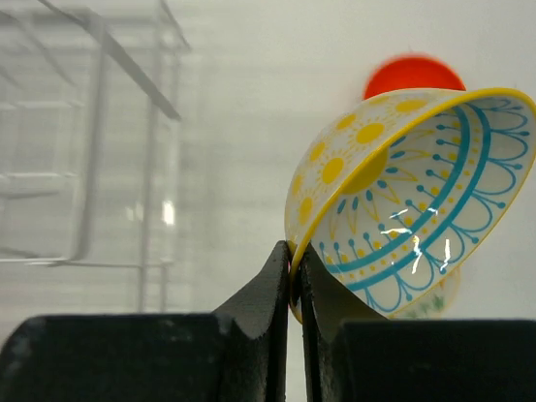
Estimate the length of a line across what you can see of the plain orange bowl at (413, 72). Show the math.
Physical span ≈ 8.7 cm
Edges: (368, 78), (452, 70)
Apparent span = √((452 - 368)² + (78 - 70)²) = 84 px
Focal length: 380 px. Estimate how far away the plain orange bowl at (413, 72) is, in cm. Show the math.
Depth = focal length × physical span / apparent span = 380 × 8.7 / 84 = 39.4 cm
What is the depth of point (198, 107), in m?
0.46
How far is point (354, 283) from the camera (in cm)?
19.2
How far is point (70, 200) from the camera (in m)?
0.45
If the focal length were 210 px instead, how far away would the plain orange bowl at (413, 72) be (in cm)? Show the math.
Depth = focal length × physical span / apparent span = 210 × 8.7 / 84 = 21.7 cm
